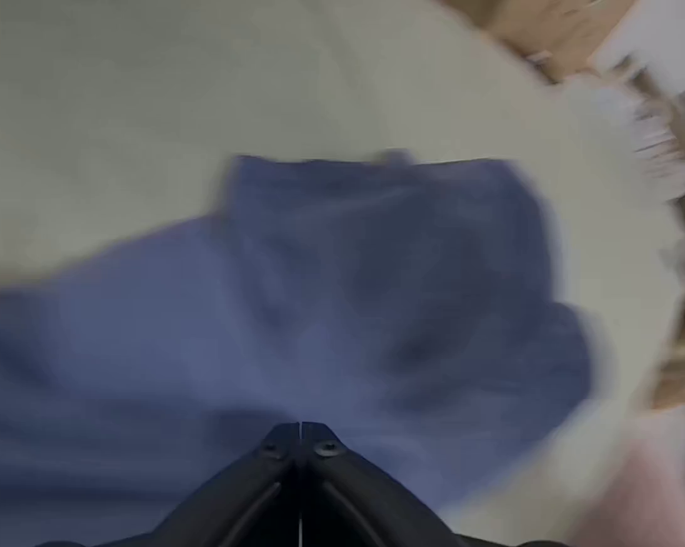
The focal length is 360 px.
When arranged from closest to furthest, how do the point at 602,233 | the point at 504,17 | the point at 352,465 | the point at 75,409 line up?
the point at 352,465
the point at 75,409
the point at 602,233
the point at 504,17

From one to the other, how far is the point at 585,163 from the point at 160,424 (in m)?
0.556

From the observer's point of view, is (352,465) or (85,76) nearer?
(352,465)

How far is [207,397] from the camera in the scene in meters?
0.144

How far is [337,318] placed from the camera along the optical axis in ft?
0.588

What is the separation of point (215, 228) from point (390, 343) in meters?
0.107

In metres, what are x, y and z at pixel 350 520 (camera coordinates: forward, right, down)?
(0.064, 0.003, 0.053)

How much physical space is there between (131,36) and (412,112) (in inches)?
10.00

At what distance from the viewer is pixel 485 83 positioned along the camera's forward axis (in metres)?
0.391

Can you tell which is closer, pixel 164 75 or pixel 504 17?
pixel 164 75

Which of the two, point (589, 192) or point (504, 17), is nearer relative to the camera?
point (589, 192)

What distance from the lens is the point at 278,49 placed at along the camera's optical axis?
26.9 centimetres

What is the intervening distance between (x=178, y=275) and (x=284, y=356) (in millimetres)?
63

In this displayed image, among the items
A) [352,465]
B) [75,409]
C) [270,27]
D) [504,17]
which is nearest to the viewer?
[352,465]

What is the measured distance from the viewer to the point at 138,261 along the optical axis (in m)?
0.146

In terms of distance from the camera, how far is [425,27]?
433 millimetres

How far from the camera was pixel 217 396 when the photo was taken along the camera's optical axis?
0.478 ft

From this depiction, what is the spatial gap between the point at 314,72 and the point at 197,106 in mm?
110

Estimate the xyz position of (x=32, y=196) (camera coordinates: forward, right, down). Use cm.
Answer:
(13.7, -16.2, -4.3)

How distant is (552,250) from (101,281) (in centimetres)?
31.7

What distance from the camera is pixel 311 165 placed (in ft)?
0.689

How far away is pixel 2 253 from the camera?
0.388ft

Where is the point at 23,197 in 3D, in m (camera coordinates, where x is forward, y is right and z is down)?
(0.135, -0.168, -0.043)
